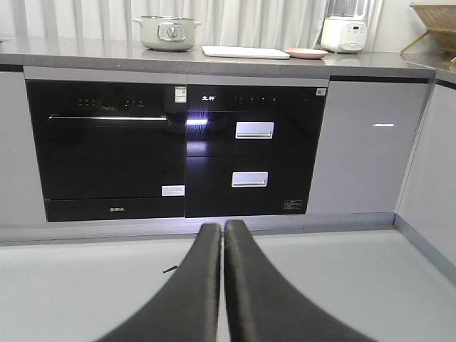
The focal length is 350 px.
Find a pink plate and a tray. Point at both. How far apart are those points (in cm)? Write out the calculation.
Pink plate: at (306, 53), depth: about 155.7 cm
Tray: at (246, 53), depth: about 163.0 cm
Offset in the image plane: about 25.6 cm
Depth offset = 163.0 - 155.7 = 7.3 cm
Distance = sqrt(offset in the image plane^2 + depth offset^2) = sqrt(25.6^2 + 7.3^2) = 26.6 cm
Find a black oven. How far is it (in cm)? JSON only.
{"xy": [107, 149], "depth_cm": 143.6}
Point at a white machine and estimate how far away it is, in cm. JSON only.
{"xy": [343, 32], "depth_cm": 180.9}
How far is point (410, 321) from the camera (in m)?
1.269
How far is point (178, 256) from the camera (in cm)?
155.8
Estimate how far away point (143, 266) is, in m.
1.482
